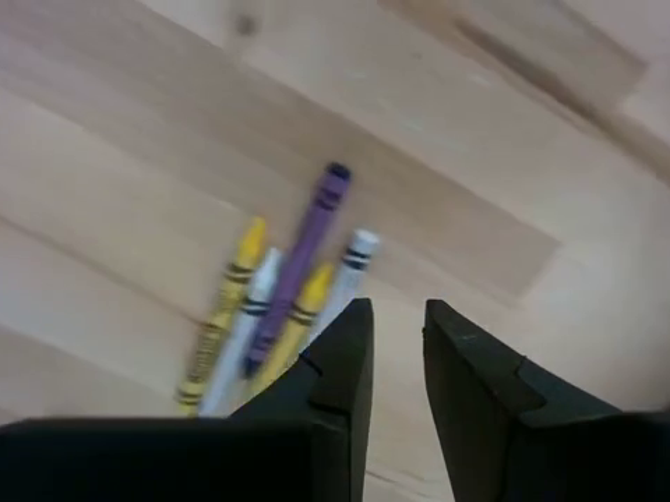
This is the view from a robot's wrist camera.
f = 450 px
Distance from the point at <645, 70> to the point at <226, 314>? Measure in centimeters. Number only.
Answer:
15.7
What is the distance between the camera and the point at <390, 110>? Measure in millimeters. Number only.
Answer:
140
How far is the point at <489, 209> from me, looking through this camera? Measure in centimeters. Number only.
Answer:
14.9
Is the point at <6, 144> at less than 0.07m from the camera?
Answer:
nope
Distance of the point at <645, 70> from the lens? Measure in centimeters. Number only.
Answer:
12.8
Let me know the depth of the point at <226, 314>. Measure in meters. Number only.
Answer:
0.168
